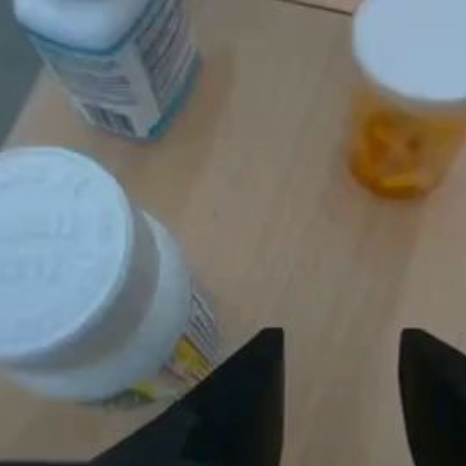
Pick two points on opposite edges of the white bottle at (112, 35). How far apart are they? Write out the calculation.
Actual size: about 5.3 cm
Opposite edges: (36, 48), (188, 24)
Size in pixels = sqrt((188 - 36)^2 + (48 - 24)^2) = 154 px
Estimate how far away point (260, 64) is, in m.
0.231
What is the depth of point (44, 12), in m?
0.163
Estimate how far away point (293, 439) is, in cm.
18.1
